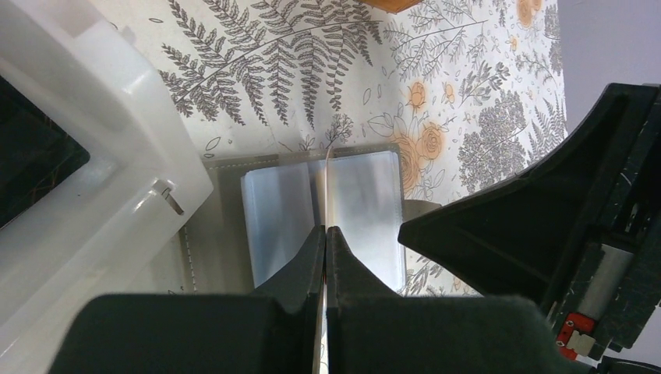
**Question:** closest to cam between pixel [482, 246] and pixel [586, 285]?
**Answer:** pixel [586, 285]

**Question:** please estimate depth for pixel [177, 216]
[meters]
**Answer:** 0.117 m

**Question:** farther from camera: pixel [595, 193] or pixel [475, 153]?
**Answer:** pixel [475, 153]

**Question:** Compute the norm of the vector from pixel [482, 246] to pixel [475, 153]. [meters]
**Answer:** 0.178 m

